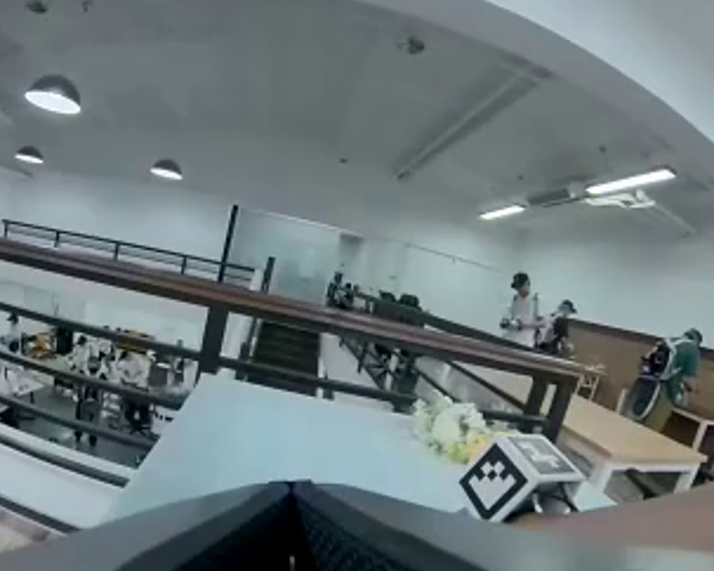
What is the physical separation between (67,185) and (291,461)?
24.319 ft

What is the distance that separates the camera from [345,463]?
63.0 centimetres

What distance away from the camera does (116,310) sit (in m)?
5.467

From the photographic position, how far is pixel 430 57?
3389 millimetres

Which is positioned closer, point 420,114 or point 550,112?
point 550,112

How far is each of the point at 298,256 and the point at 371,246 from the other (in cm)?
134.7

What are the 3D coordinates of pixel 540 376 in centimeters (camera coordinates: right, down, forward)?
(67.0, 31.5, 123.1)

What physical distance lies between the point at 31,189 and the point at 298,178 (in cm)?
526.5

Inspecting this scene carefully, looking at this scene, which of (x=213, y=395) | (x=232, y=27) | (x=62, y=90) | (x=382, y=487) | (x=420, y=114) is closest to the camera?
(x=382, y=487)

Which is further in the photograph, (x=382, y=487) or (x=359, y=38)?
(x=359, y=38)

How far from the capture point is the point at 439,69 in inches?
140.25

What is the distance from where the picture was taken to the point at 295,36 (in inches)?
130.35

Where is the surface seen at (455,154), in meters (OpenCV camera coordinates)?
(1.510, -1.949, 5.254)

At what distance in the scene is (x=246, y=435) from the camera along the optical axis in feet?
2.073

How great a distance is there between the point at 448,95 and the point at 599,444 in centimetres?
394.0

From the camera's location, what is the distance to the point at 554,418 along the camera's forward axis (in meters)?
1.251

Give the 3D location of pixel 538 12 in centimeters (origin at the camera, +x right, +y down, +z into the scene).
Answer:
(70.3, -99.5, 112.0)

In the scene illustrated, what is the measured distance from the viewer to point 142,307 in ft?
18.376

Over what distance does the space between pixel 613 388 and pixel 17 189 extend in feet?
34.544

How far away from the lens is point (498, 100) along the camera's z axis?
368.5 cm

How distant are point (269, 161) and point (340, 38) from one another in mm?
3016

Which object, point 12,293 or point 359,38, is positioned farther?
point 12,293

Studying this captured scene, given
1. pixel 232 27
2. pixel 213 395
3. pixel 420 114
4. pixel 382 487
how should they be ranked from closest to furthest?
pixel 382 487, pixel 213 395, pixel 232 27, pixel 420 114
